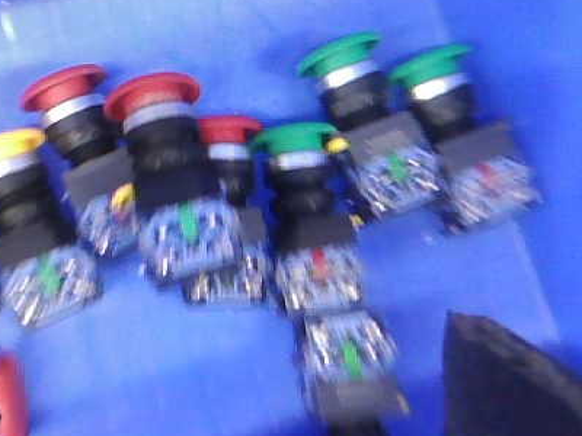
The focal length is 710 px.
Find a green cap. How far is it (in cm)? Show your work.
Position in the image: (348, 50)
Edges: (296, 71), (379, 38)
Span in pixels = √((379 - 296)² + (71 - 38)²) = 89 px
True span ≈ 3.7 cm
Distance = focal length · true span / span in pixels = 710 · 3.7 / 89 = 29.5 cm
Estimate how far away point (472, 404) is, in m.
0.096
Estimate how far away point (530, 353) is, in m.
0.089
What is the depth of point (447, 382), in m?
0.105
